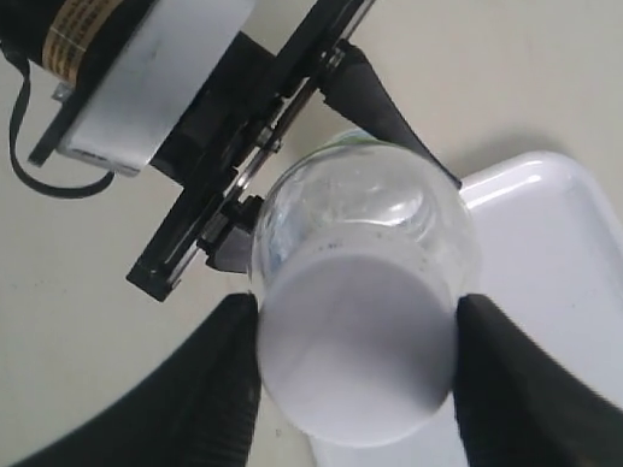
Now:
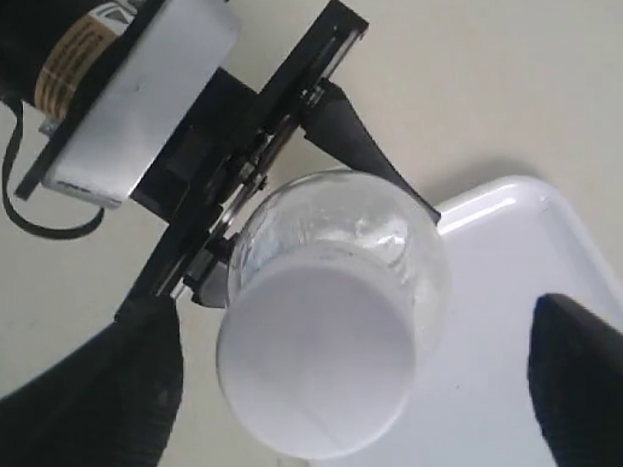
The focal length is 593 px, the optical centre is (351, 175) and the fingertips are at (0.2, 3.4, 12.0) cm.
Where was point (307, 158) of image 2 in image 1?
[322, 125]
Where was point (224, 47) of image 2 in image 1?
[244, 11]
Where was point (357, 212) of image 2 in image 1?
[384, 188]
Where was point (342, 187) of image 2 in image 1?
[368, 161]
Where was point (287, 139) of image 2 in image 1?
[304, 102]
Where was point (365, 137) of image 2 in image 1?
[387, 103]
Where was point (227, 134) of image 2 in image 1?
[243, 98]
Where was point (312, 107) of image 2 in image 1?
[332, 70]
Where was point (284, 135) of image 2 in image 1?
[302, 99]
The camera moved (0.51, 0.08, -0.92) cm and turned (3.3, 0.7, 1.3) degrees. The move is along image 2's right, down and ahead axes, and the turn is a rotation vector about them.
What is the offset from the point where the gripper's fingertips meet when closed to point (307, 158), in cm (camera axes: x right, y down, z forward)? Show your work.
In image 1: (322, 125)
Lens distortion: small
Corrected for the turn = (322, 125) rotated by (-3.3, -0.7, -1.3) degrees = (314, 160)
Shift in x = 314 - 307 = 7 px, too small to triangulate
Depth by eye ≈ 38.3 cm
Right of the camera = (x - centre x) × depth / focal length = (307 - 351) × 38.3 / 593 = -2.8 cm
Down from the camera = (y - centre y) × depth / focal length = (158 - 175) × 38.3 / 593 = -1.1 cm
From the fingertips = (right, down, depth) - fingertips = (-2.8, -1.1, 38.3) - (0.2, 3.4, 12.0) = (-3.0, -4.5, 26.3) cm
If I closed now, would that point be between the fingertips? no
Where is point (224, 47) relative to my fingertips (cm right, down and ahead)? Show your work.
In image 1: (244, 11)
Lens distortion: small
Corrected for the turn = (244, 11) rotated by (-3.3, -0.7, -1.3) degrees = (235, 49)
Shift in x = 235 - 224 = 11 px
Pixels from centre = 235 - 351 = -116 px
Depth = (focal length × move right - pixels from centre × move ahead) / shift = (593 × 0.51 - (-116) × (-0.92)) / 11 = (302.43 - 106.72) / 11 = 195.71 / 11 = 17.8 cm
Right of the camera = (x - centre x) × depth / focal length = (224 - 351) × 17.8 / 593 = -3.8 cm
Down from the camera = (y - centre y) × depth / focal length = (47 - 175) × 17.8 / 593 = -3.8 cm
From the fingertips = (right, down, depth) - fingertips = (-3.8, -3.8, 17.8) - (0.2, 3.4, 12.0) = (-4.0, -7.2, 5.8) cm
If I closed now, would that point be between the fingertips? no
